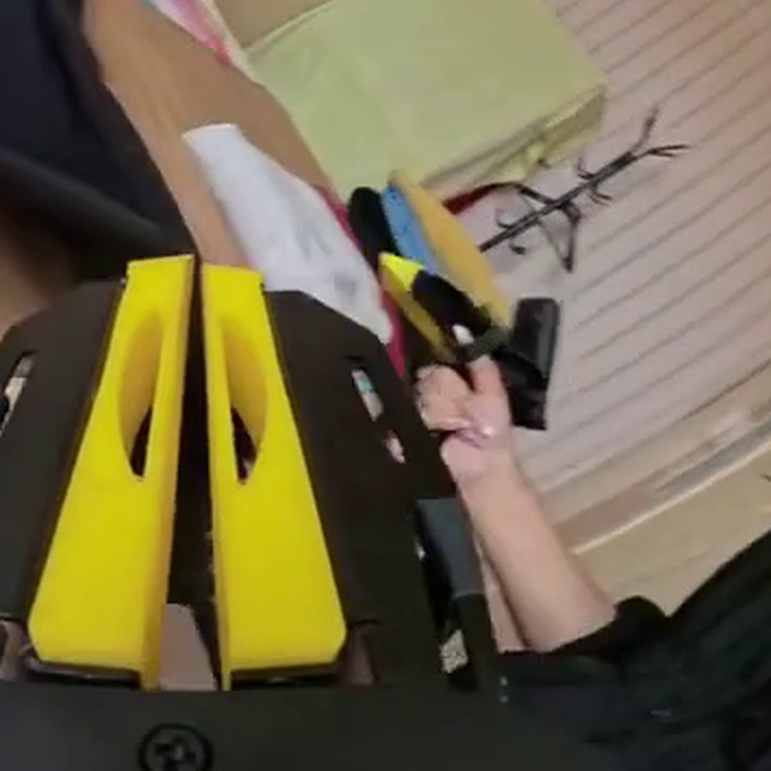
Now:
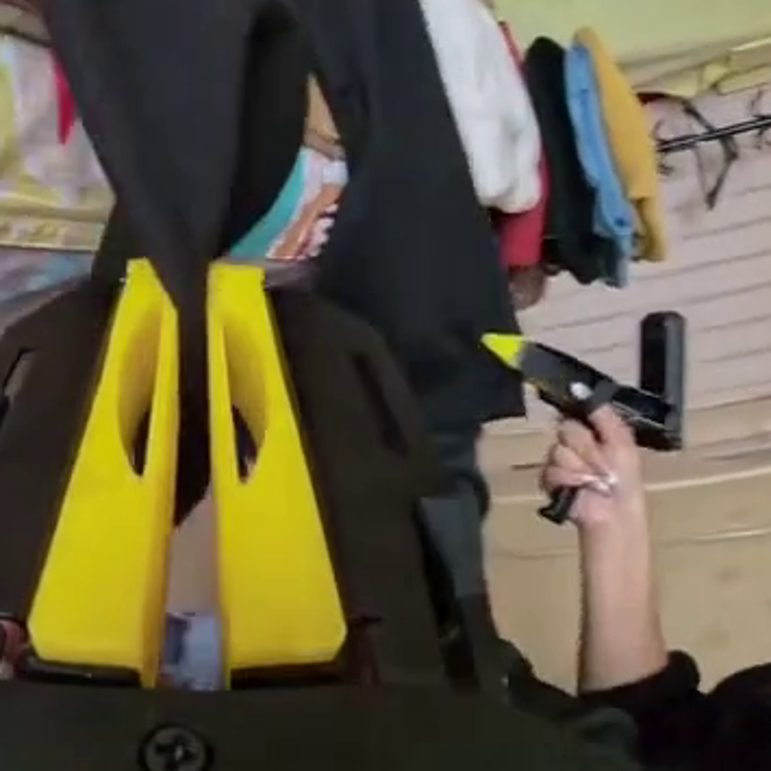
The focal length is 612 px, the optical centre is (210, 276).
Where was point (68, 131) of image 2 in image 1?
out of view
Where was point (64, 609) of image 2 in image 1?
on the gripper
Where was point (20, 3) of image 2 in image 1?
out of view
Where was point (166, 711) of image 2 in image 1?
on the gripper
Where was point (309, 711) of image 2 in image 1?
on the gripper
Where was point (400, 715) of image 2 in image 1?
on the gripper
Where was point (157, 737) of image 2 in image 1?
on the gripper
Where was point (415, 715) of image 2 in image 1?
on the gripper
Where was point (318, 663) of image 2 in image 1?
on the gripper
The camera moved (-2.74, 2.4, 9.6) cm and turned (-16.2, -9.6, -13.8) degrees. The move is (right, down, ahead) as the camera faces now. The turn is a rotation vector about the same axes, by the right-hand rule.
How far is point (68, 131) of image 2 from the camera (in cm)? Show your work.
Match in image 1: out of view, so can't triangulate
Estimated depth ≈ 25.2 cm
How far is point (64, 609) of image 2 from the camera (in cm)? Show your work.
Match in image 1: it moves with the camera, so can't triangulate
Estimated depth ≈ 6.3 cm
